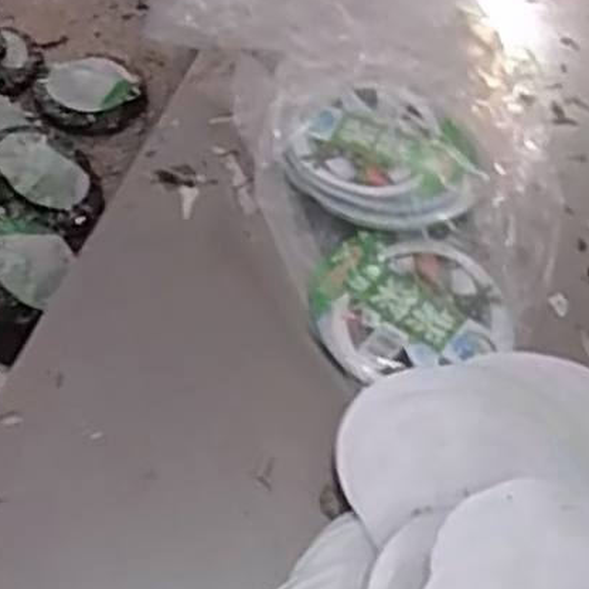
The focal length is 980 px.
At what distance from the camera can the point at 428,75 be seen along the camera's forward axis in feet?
2.283

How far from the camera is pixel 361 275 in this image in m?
0.616

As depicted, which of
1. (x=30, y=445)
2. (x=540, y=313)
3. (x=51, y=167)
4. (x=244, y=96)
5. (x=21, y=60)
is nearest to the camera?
(x=30, y=445)

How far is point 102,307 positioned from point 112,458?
3.78 inches

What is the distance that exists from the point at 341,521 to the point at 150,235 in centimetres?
21.8

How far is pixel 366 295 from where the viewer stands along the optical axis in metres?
0.608

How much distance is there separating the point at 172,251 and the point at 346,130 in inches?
5.89

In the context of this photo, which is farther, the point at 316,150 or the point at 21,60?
the point at 21,60

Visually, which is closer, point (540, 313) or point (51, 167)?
point (540, 313)

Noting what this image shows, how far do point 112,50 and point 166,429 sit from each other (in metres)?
1.395

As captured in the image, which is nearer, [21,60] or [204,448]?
[204,448]

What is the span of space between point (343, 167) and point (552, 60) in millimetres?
256

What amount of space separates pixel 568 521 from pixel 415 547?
8.4 centimetres

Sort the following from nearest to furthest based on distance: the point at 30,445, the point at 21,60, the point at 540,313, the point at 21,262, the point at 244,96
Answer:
the point at 30,445
the point at 540,313
the point at 244,96
the point at 21,262
the point at 21,60

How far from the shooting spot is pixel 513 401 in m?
0.555

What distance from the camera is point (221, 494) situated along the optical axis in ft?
1.719

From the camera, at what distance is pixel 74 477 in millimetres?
521

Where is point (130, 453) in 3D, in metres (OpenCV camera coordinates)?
(-0.087, 0.083, 0.535)

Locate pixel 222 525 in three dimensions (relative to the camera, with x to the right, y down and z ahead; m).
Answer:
(-0.036, 0.114, 0.513)

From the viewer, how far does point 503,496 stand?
51.1 cm

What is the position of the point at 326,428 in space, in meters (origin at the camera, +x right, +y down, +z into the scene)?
(0.017, 0.072, 0.553)

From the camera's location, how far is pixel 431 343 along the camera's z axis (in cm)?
59.5

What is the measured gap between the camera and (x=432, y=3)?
66.9 centimetres
